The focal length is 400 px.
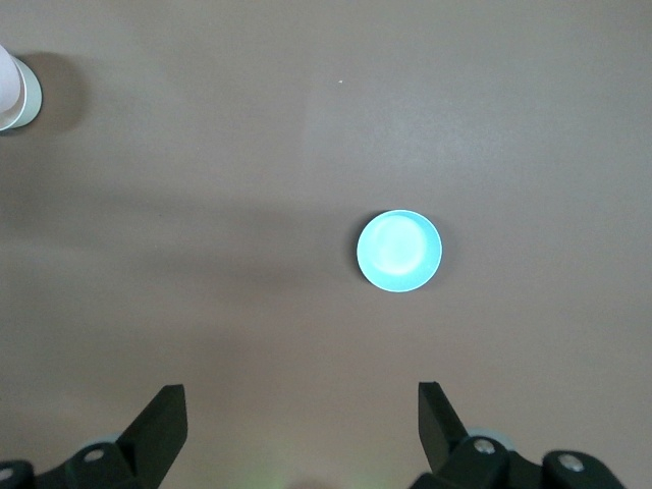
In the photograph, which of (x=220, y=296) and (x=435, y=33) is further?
(x=220, y=296)

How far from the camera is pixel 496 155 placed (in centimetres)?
56.5

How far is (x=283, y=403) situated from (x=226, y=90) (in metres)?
0.505

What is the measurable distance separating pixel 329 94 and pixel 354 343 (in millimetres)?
383

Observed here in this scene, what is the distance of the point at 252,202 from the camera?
59.8 centimetres

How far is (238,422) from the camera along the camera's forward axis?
0.674 metres

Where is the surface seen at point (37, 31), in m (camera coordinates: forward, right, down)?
(0.567, -0.422, -0.312)

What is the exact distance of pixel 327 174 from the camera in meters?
0.584

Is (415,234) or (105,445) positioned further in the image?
(415,234)

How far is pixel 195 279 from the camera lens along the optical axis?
627 mm

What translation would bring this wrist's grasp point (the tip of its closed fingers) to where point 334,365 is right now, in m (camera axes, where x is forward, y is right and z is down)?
(0.478, 0.021, 0.134)

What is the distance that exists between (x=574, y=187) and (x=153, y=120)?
0.626 meters

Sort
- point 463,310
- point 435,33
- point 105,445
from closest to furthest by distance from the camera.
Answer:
point 105,445 < point 435,33 < point 463,310

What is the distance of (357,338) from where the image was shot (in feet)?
2.071

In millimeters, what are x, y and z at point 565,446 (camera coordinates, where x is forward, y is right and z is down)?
(647, 393, 333)

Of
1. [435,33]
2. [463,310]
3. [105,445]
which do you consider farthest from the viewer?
[463,310]

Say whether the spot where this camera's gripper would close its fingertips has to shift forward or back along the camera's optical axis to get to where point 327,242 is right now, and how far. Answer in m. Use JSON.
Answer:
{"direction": "forward", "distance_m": 0.440}

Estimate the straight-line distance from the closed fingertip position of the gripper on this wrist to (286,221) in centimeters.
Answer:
45.1

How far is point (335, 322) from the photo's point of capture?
2.061 feet

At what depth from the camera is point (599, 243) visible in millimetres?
581

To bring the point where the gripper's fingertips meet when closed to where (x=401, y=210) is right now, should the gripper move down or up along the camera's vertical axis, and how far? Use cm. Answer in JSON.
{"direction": "up", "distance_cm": 11.3}

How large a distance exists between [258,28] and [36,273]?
0.527 meters

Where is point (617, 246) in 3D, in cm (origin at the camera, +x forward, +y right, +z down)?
(58.0, 42.9, 0.0)

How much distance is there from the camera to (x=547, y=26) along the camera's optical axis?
0.528 meters

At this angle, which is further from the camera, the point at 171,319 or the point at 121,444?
the point at 171,319

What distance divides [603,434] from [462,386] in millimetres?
248

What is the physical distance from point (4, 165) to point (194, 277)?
13.42 inches
